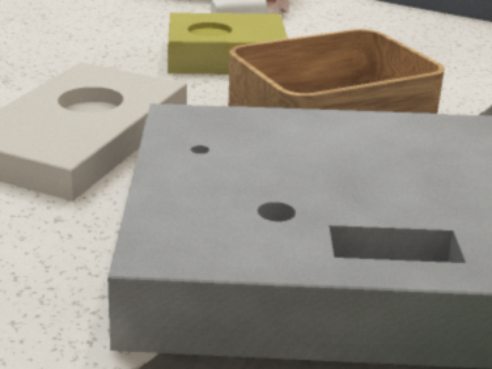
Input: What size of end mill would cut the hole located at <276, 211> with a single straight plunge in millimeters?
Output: 12
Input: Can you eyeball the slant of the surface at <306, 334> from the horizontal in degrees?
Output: 90
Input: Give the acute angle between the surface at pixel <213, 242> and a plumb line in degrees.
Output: 90
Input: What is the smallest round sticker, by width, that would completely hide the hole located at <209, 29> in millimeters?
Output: 23
